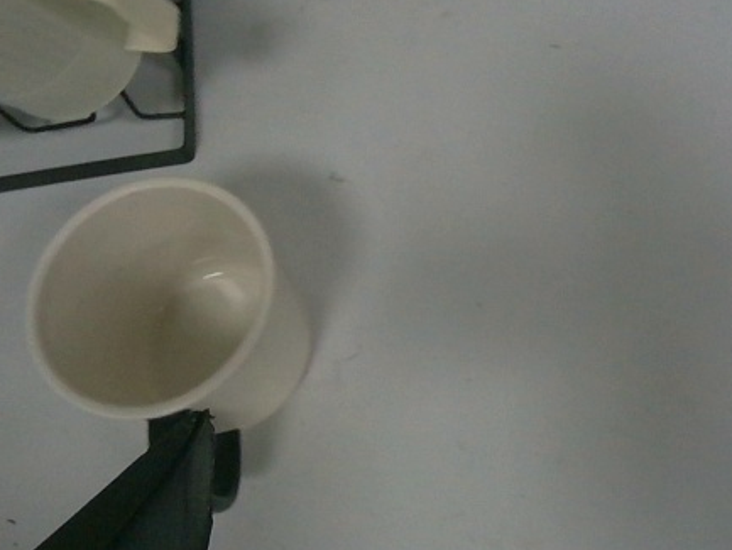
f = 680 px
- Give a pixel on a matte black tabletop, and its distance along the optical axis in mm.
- Not in the image.
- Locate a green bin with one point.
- Not found.
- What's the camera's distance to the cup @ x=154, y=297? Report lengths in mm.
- ~330 mm.
